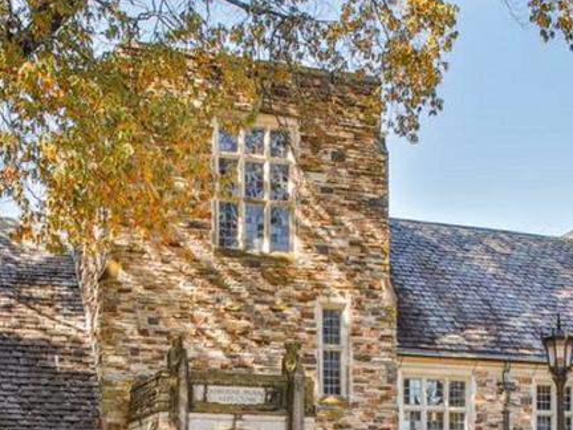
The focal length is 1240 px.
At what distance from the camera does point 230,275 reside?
1032 inches

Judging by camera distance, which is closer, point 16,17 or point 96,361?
point 16,17

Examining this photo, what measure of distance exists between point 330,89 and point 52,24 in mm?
12735

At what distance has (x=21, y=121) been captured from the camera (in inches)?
571

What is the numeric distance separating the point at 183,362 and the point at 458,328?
9.02m

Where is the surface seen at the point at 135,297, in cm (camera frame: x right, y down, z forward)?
(-304, 169, 2536)

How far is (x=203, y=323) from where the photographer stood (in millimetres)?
25827

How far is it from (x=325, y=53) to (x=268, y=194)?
33.3ft

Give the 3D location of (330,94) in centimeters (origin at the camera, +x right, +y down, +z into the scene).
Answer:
(85, -228, 2376)

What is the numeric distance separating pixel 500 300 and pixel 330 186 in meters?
6.33

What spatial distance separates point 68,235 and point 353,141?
1307 cm

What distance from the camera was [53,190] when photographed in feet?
46.7

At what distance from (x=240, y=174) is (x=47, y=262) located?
4.94 m

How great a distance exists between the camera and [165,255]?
25772 mm

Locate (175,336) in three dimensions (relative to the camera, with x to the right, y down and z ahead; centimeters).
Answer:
(-225, 247, 2538)

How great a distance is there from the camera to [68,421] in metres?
24.5

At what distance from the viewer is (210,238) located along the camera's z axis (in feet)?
86.1

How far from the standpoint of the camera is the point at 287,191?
89.0 feet

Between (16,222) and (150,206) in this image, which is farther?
(16,222)

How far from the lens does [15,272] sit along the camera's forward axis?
89.7ft

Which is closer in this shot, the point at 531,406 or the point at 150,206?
the point at 150,206
